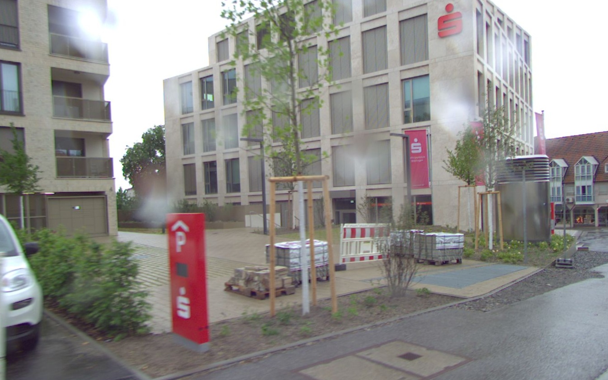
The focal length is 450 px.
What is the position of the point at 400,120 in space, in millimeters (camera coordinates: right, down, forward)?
(6351, -4396, 30652)

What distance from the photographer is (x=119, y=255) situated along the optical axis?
5.51 m

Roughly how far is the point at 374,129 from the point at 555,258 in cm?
1934

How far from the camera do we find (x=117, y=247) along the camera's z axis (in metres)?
5.32

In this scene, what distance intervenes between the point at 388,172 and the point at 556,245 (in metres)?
16.6

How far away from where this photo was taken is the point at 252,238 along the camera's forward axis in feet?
64.1

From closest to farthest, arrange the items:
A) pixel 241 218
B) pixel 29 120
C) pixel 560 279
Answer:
pixel 560 279 → pixel 29 120 → pixel 241 218

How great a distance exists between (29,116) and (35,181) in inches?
152

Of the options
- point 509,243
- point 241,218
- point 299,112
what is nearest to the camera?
point 299,112

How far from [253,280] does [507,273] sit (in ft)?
20.4

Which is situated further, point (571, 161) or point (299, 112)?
point (571, 161)

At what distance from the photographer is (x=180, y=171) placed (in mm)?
42703

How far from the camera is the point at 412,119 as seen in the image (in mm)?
30394

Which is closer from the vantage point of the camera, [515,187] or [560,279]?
[560,279]

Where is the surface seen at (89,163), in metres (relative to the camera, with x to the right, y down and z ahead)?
(-11.76, -1.42, 23.92)

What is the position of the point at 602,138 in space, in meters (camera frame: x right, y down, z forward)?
(43.20, -7.00, 68.91)

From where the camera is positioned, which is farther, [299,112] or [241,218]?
[241,218]

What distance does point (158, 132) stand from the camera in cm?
7691

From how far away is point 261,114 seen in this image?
7.32 metres

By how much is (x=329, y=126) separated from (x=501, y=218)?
60.9 feet

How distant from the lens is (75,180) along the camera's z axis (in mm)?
21384

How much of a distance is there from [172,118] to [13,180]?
24561 millimetres

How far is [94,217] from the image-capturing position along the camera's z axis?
22.0 m
